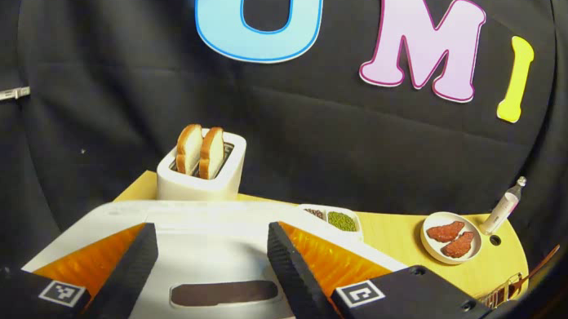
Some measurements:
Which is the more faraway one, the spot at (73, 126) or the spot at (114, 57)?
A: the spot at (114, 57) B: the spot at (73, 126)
B: the spot at (73, 126)
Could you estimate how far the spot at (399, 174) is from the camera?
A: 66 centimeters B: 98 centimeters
A: 66 centimeters
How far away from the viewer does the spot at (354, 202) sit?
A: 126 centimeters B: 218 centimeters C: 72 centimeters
C: 72 centimeters
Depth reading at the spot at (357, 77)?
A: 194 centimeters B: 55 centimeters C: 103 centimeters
B: 55 centimeters
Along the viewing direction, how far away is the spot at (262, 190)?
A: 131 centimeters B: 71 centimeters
B: 71 centimeters
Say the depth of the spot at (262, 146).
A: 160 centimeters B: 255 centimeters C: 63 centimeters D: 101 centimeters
C: 63 centimeters
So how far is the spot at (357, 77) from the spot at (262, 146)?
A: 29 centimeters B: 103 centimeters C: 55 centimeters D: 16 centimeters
A: 29 centimeters
